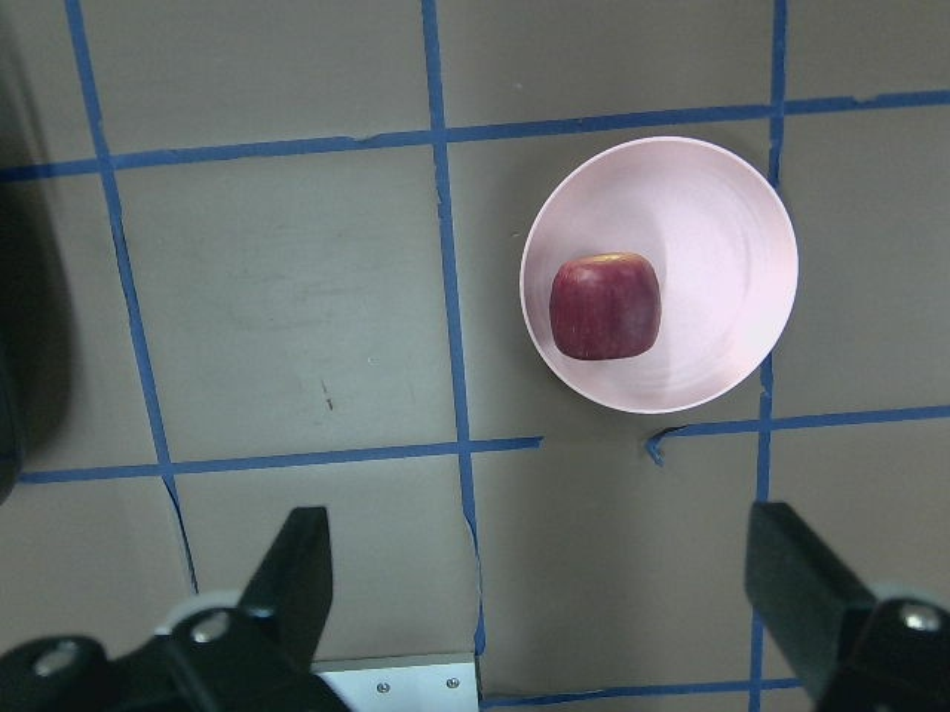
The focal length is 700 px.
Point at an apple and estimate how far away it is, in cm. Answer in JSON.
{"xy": [604, 306], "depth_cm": 44.4}
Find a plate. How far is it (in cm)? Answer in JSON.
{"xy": [719, 269], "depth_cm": 50.9}
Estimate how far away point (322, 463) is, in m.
0.55
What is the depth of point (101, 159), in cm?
49.0
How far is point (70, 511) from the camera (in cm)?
55.9
